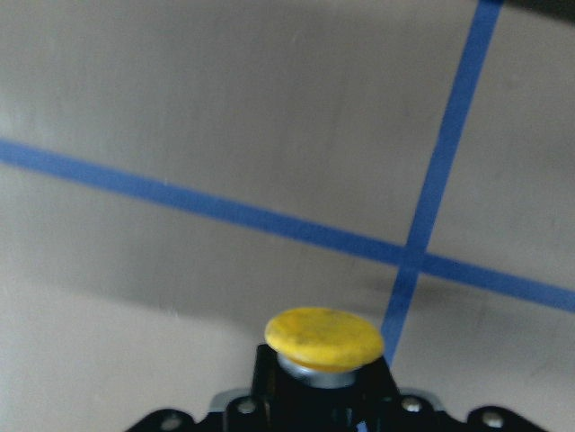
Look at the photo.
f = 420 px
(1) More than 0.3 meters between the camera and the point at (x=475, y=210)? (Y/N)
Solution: N
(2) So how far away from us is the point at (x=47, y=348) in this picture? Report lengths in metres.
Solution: around 0.198 meters
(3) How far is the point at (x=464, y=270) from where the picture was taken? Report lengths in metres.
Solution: around 0.193 meters
